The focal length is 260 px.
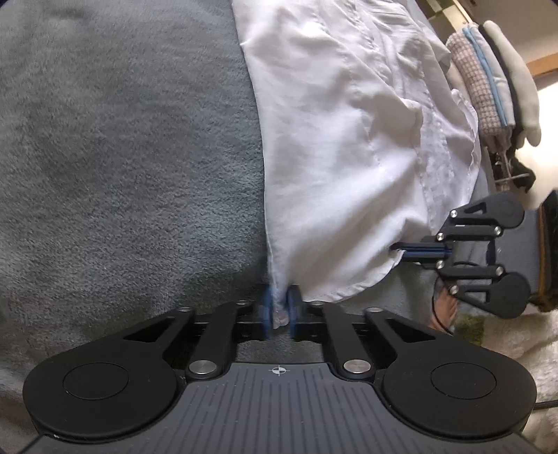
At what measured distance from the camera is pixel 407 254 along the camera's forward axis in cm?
22.6

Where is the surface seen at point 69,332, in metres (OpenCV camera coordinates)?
(-0.143, 0.070, 0.121)

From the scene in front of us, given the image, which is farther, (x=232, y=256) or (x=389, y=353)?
(x=232, y=256)

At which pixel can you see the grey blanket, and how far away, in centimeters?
(122, 157), 15.3 centimeters

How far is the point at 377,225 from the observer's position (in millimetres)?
201

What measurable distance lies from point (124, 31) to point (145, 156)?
0.13 meters

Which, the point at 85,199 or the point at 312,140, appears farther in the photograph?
the point at 312,140

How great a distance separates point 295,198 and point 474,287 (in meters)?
0.19

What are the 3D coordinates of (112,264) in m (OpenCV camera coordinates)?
(-0.112, 0.023, 0.146)

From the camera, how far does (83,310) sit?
13.0 centimetres

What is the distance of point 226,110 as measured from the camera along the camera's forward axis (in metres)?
0.20

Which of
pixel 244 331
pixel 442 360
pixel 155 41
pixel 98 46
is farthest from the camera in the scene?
pixel 155 41

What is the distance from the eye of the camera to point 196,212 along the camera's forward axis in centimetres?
18.1

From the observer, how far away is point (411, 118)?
0.23 m

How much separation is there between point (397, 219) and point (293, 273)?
0.356 feet

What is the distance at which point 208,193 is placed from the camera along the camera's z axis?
0.19 meters

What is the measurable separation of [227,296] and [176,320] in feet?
0.34

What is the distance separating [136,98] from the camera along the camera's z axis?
0.16m
